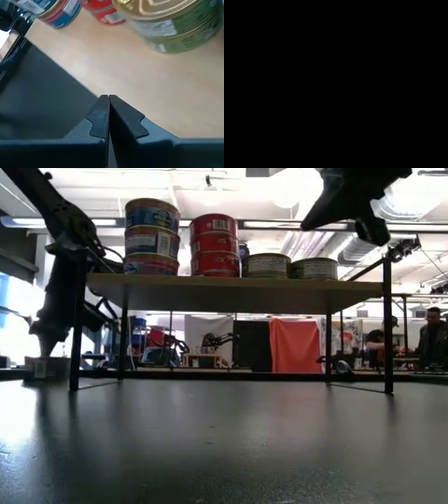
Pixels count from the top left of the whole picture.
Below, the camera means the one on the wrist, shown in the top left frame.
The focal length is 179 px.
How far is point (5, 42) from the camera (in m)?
0.72
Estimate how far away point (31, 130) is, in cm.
47.4
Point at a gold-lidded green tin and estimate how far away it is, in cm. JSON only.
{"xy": [172, 5], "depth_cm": 12.3}
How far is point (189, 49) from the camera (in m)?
0.17
